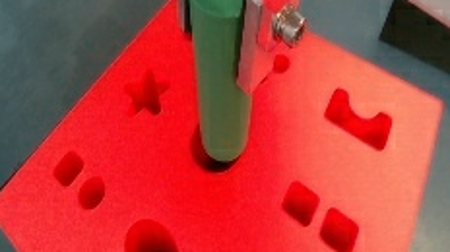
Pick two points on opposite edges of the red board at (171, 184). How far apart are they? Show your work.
Physical size: about 24.9 cm
Endpoints: (35, 152), (409, 240)
Apparent size = sqrt((409 - 35)^2 + (240 - 152)^2) = 384 px
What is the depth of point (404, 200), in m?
0.185
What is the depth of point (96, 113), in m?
0.234
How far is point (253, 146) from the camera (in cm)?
21.0
